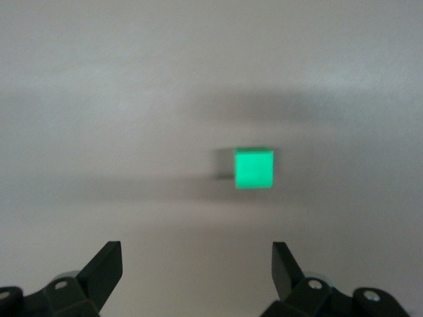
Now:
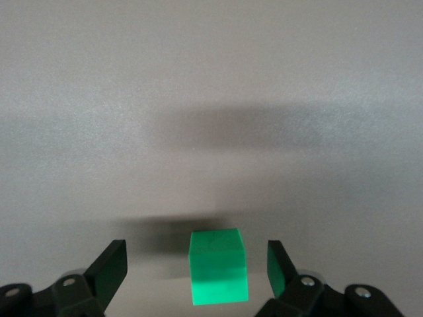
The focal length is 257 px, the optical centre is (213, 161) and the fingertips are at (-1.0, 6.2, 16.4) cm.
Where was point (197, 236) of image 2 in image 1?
[238, 149]
